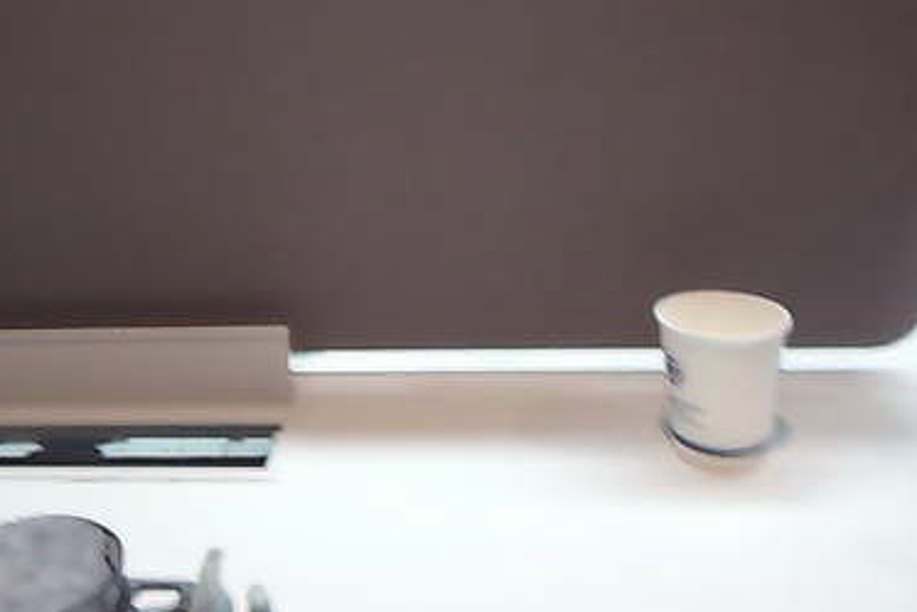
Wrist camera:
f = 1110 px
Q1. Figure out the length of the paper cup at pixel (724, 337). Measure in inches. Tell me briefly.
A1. Along its longest axis, the paper cup at pixel (724, 337) measures 3.7in.

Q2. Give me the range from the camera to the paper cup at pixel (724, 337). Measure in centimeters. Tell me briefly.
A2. The paper cup at pixel (724, 337) is at a depth of 61.8cm.

